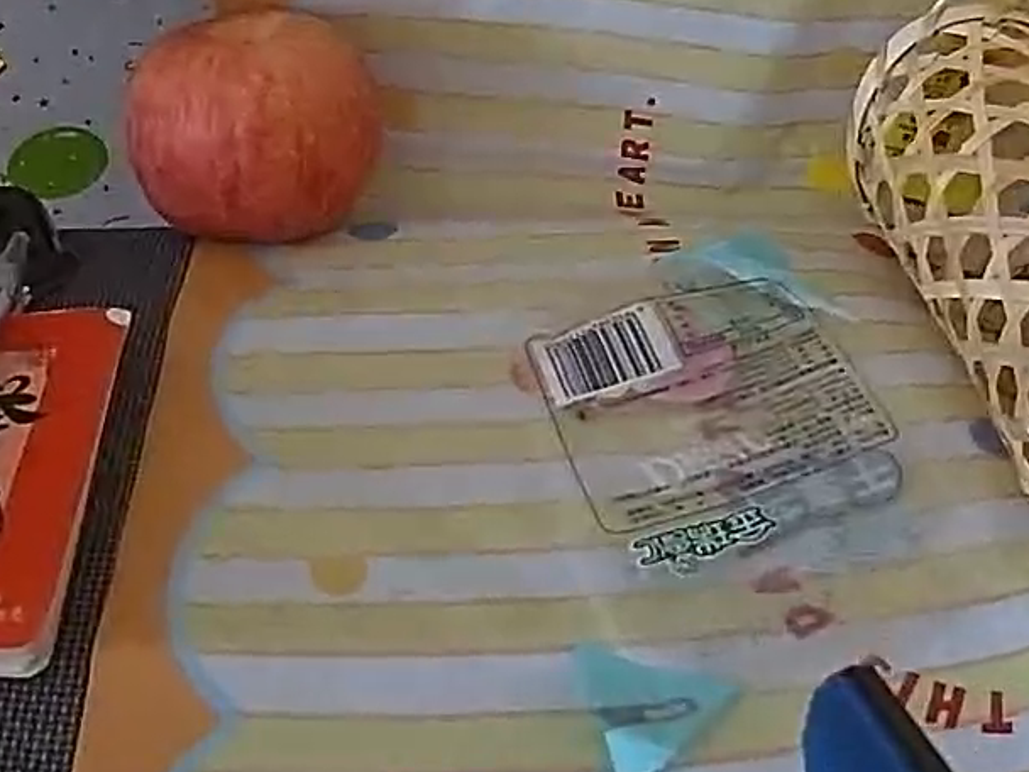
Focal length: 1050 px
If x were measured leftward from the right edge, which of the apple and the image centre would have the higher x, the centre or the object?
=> the object
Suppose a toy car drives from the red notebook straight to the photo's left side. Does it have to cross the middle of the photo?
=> no
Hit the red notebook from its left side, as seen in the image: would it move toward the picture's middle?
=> yes
